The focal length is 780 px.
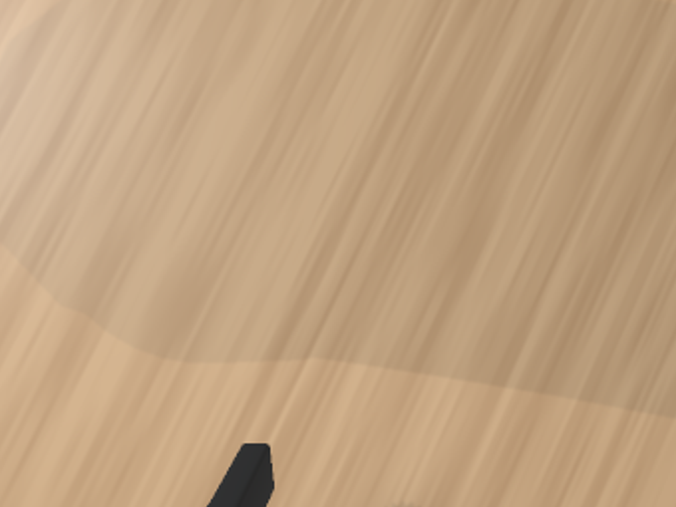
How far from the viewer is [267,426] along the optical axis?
296 millimetres

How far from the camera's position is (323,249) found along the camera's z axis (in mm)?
292

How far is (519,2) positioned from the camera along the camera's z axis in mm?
284

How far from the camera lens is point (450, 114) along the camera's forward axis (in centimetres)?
28.7

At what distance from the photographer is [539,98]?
285mm

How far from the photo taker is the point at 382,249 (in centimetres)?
29.1
